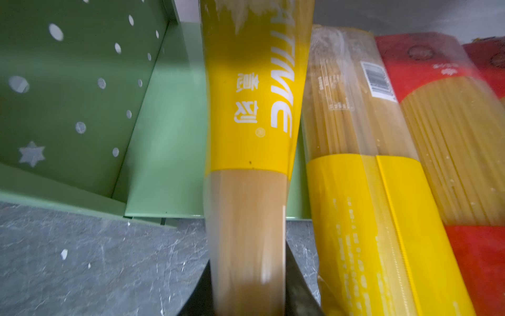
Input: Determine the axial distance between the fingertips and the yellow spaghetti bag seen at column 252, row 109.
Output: Approximately 0.008 metres
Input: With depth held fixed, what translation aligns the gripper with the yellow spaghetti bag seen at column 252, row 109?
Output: 0.000 metres to the left, then 0.070 metres up
